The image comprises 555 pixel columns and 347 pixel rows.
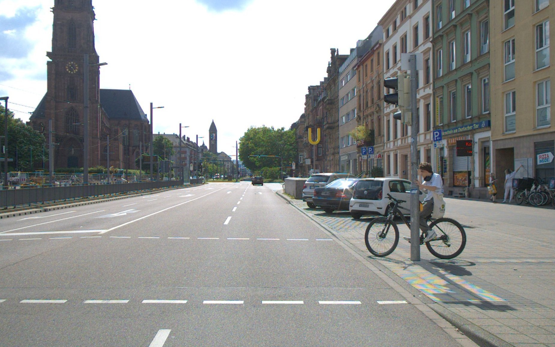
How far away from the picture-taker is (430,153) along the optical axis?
38142 millimetres

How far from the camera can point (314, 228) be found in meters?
14.3

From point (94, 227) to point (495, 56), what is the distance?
23733 millimetres

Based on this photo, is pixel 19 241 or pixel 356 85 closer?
pixel 19 241

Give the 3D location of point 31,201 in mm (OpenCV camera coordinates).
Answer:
(-11680, 1270, 23068)

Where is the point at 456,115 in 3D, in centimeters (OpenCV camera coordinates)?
(1233, -382, 3334)

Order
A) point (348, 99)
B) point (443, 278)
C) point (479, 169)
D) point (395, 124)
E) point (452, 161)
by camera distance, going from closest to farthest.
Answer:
point (443, 278)
point (479, 169)
point (452, 161)
point (395, 124)
point (348, 99)

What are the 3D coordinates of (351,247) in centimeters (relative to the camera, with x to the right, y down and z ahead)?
(159, 151, 1034)

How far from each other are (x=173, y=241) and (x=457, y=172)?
27527 millimetres

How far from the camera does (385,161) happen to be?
51.6 metres

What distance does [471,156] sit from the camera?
100 ft

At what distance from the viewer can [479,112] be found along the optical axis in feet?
98.9

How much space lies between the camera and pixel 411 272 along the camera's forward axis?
24.7ft

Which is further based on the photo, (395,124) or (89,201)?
(395,124)

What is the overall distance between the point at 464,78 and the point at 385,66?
19544 mm

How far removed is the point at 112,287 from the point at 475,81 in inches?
1147

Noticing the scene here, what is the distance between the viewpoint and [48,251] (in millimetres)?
9386

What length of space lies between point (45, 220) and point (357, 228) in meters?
11.3

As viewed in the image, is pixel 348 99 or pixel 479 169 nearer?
pixel 479 169

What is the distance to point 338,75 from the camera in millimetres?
78873

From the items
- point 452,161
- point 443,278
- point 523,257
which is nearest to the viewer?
point 443,278

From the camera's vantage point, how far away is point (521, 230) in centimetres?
1373

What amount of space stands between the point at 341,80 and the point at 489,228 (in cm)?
6412
